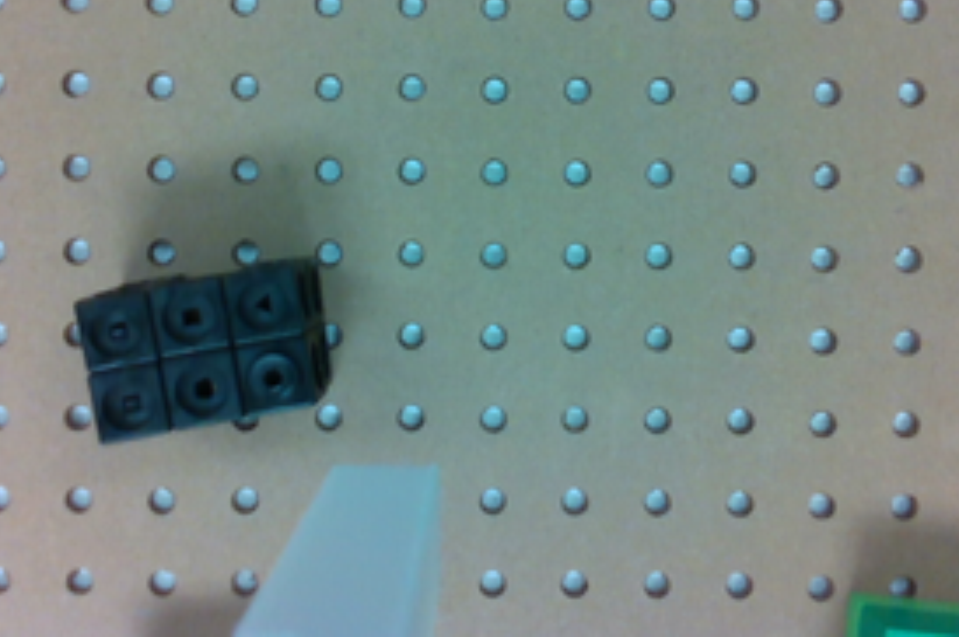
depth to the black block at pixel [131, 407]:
11.5 inches.
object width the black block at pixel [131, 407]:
0.7 inches.
